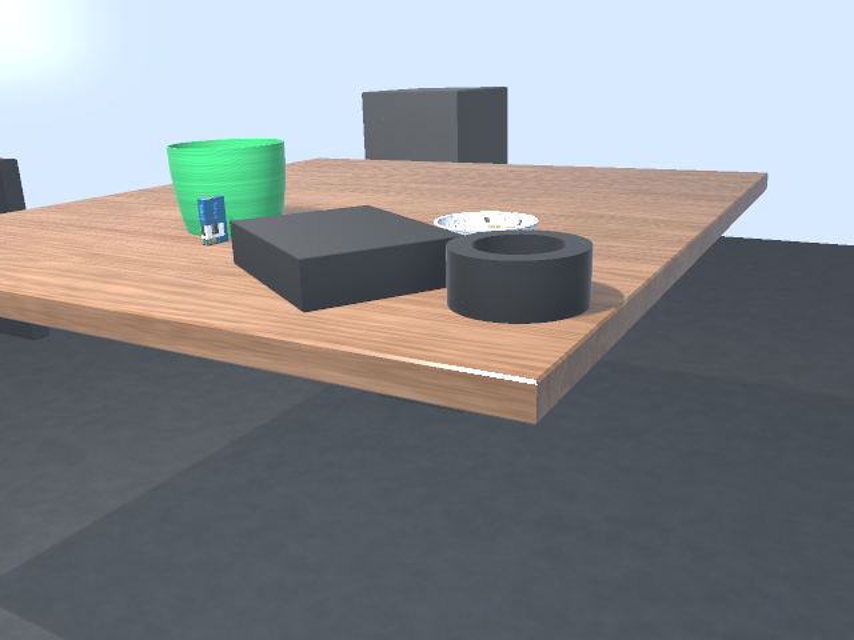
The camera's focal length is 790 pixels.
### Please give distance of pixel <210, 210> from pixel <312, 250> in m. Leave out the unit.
0.29

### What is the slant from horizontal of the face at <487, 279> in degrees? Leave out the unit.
90

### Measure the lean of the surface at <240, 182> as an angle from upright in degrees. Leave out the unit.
4

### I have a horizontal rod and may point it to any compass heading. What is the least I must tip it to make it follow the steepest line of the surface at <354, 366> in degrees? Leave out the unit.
90

